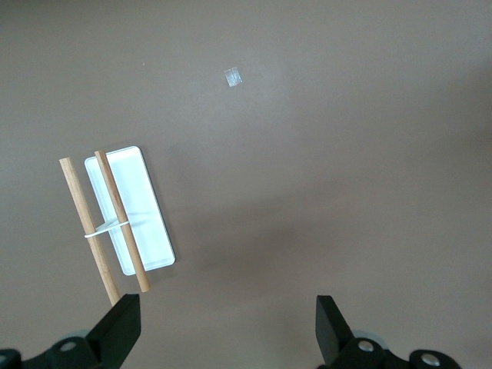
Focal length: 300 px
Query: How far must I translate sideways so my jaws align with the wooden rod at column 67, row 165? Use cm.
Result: left: 25.4 centimetres
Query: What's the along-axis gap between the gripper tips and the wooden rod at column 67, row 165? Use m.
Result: 0.273 metres
